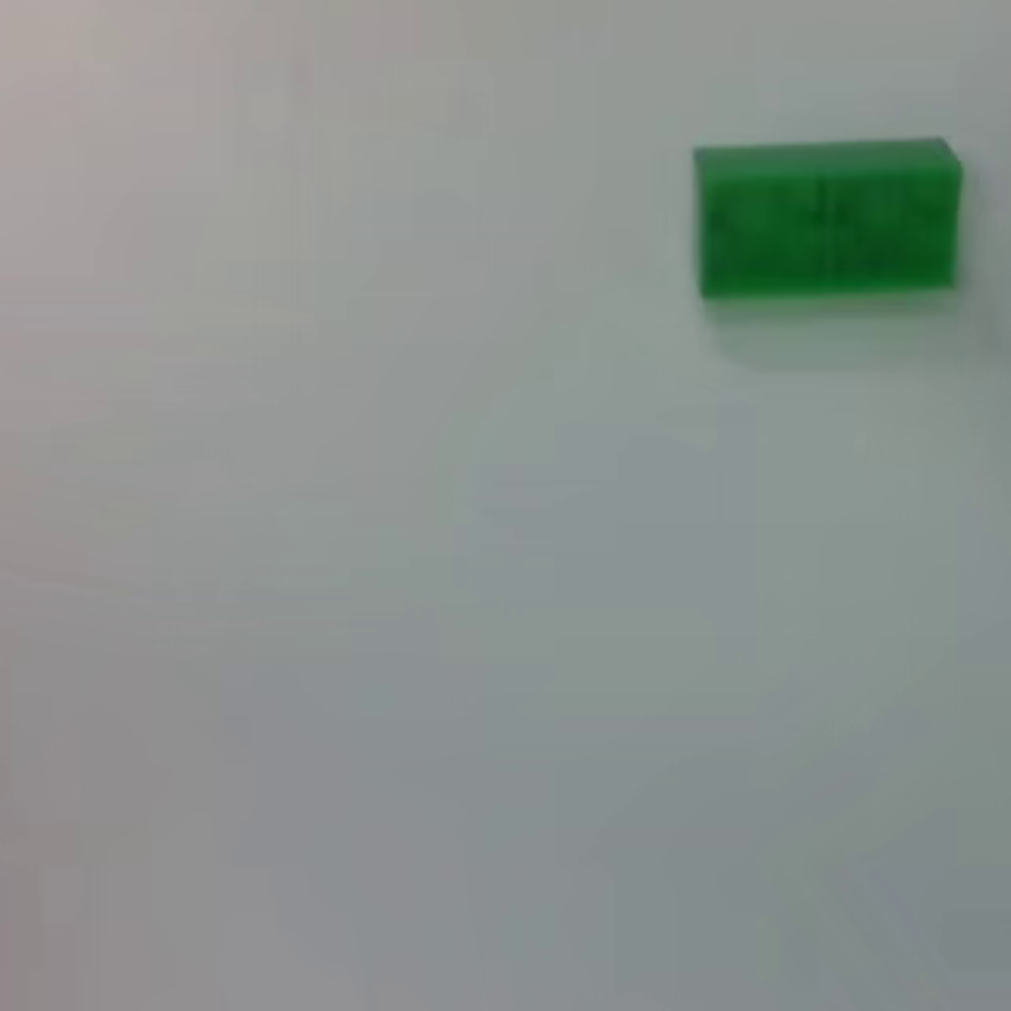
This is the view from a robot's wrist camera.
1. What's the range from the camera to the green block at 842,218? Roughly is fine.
From the lens, the green block at 842,218 is about 23 centimeters away.
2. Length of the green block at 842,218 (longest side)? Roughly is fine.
The overall length of the green block at 842,218 works out to 3 centimeters.
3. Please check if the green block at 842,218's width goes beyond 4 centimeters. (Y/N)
N
